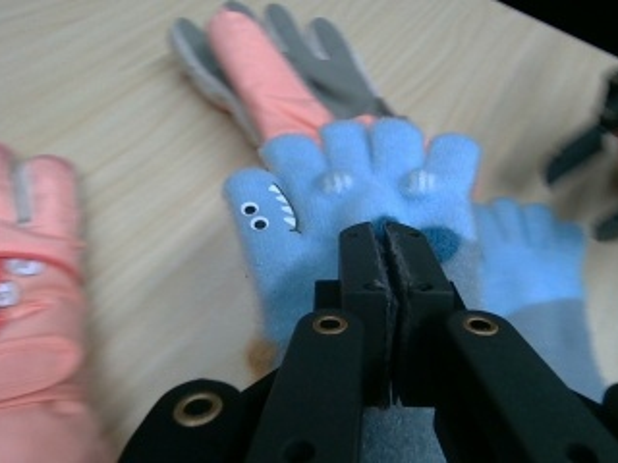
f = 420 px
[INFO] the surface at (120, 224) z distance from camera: 9in
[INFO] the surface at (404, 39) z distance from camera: 14in
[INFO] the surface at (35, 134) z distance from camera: 10in
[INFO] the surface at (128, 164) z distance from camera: 10in
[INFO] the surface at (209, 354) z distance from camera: 8in
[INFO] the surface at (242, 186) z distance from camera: 6in
